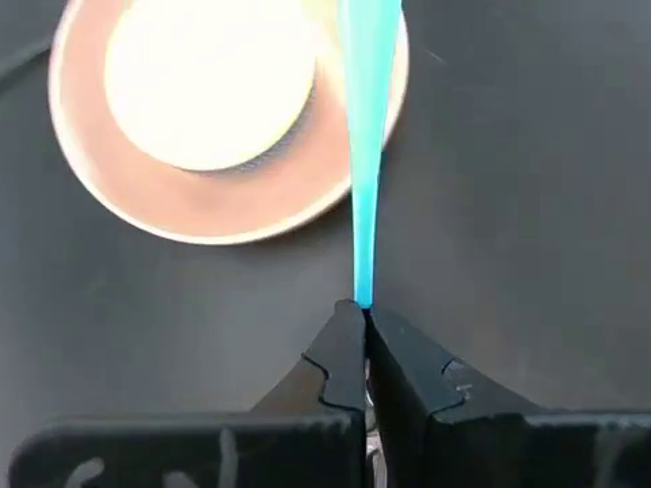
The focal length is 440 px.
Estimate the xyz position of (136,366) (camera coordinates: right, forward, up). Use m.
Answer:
(-0.127, 0.292, -0.082)

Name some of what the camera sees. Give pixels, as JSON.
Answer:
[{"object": "blue handle", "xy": [366, 204]}]

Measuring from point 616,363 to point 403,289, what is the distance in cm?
13.4

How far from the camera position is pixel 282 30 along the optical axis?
24.5 centimetres

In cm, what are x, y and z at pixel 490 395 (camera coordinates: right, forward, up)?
(2.3, 6.2, -2.1)

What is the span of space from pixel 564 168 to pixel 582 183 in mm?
14

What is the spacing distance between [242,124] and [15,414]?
9.99 inches

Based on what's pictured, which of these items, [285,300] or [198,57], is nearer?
[198,57]

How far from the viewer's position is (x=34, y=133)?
12.94 inches

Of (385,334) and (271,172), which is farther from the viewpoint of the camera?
(271,172)

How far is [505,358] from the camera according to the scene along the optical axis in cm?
26.8

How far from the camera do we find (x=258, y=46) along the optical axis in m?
0.246

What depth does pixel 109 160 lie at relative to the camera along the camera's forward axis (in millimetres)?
266

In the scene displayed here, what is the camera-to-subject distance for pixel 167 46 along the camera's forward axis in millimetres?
252

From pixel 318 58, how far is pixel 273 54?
2.51 inches

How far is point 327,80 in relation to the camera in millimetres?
296

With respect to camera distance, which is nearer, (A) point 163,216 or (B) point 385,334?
(B) point 385,334

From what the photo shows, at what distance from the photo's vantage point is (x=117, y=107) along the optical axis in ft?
0.814
